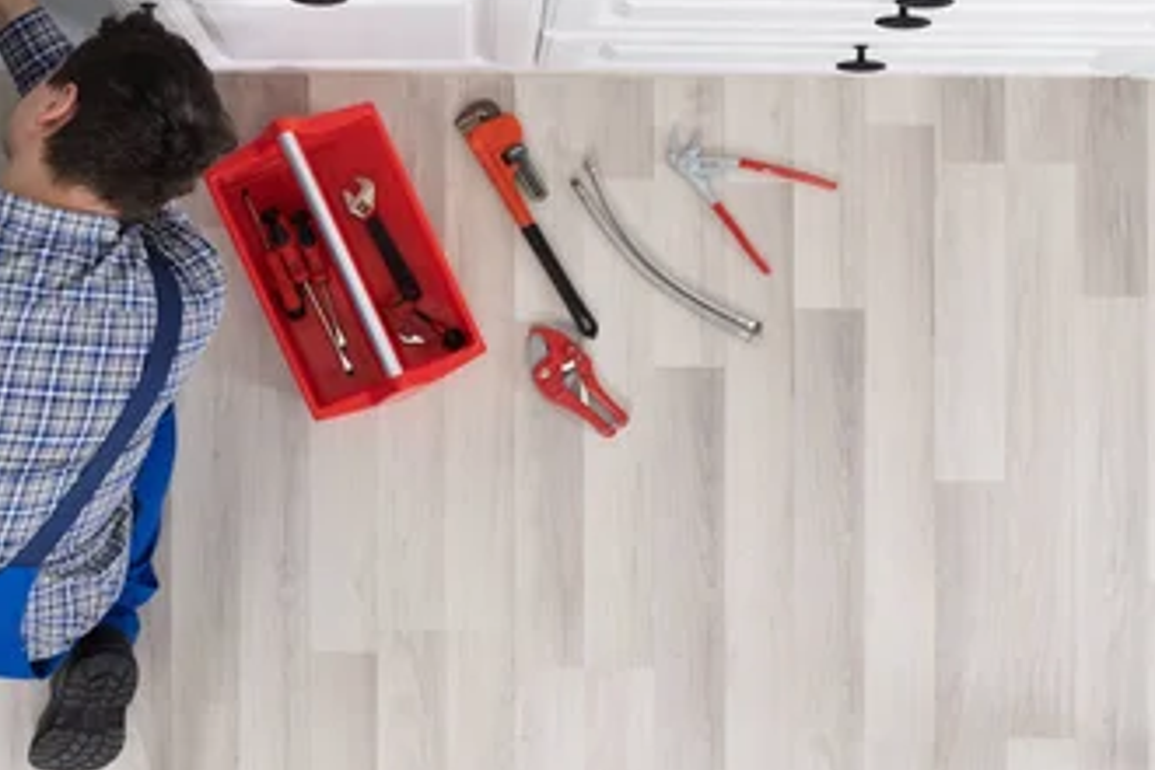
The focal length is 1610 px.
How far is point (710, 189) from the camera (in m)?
2.496
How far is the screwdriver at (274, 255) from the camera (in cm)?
238.3
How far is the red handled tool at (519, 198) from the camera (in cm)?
247.5
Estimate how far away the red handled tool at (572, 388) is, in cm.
247.9
